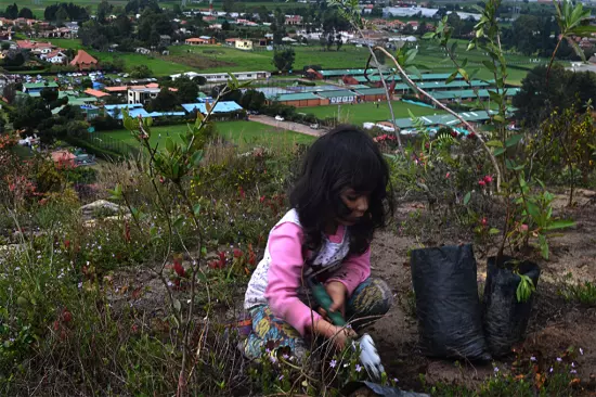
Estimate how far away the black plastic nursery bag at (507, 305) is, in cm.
230.9
